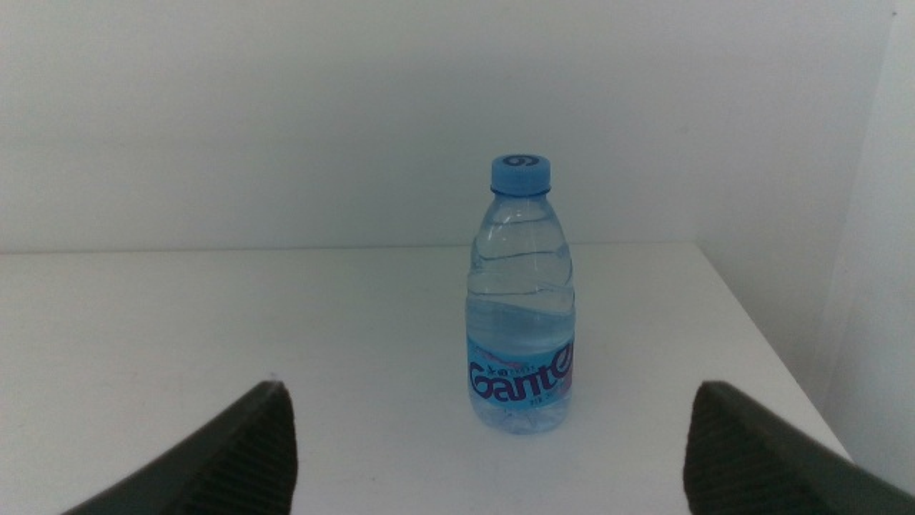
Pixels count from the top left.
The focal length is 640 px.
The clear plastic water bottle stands 16 centimetres high.
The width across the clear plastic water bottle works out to 6 centimetres.
